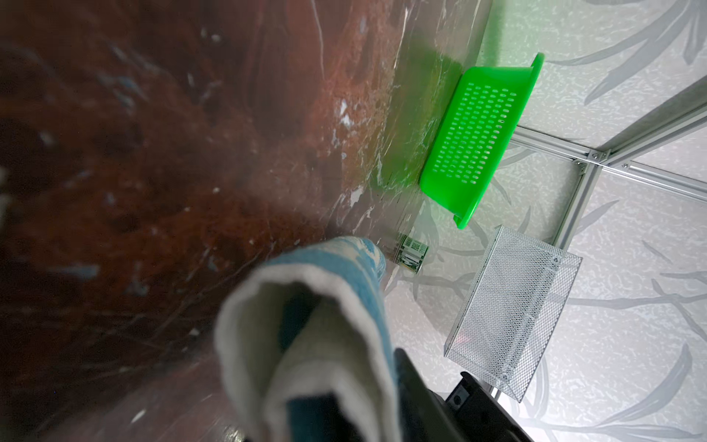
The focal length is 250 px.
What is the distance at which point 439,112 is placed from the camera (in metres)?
0.358

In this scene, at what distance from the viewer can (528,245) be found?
2.024ft

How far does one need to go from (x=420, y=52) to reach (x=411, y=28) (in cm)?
3.6

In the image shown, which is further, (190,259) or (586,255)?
(586,255)

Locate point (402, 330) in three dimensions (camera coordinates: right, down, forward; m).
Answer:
(0.154, 0.317, 0.759)

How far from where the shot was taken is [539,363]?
66.4 centimetres

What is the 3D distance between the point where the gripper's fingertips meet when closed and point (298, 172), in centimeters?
7.3

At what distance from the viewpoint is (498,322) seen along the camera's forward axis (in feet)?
2.132

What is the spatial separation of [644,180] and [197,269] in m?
0.975

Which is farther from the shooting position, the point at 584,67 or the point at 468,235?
the point at 468,235

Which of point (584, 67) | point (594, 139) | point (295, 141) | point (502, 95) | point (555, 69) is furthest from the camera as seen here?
point (594, 139)

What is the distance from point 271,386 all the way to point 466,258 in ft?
2.478

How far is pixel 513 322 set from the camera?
25.19 inches

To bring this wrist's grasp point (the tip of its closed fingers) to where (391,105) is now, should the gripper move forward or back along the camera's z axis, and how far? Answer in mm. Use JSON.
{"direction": "forward", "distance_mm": 76}

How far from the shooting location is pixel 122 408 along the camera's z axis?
2.79 inches

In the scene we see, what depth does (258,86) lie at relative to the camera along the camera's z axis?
69 mm

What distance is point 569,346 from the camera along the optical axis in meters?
0.650

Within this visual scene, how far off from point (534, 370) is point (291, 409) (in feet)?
2.576

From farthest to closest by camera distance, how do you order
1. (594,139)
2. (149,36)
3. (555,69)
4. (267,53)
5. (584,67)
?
1. (594,139)
2. (555,69)
3. (584,67)
4. (267,53)
5. (149,36)

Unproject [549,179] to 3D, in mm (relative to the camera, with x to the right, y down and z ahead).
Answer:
(555, -105, 698)

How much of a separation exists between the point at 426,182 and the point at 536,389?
2.133ft

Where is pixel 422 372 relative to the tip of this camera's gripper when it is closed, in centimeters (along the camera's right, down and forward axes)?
(20.9, 37.0, 63.9)

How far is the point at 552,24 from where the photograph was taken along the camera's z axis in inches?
16.97

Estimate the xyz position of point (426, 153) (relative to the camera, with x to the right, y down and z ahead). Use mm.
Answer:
(120, -101, 401)

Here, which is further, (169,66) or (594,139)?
(594,139)

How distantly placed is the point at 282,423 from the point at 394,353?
0.137ft

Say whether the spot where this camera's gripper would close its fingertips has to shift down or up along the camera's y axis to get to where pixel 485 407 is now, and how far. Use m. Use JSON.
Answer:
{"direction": "down", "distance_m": 0.073}
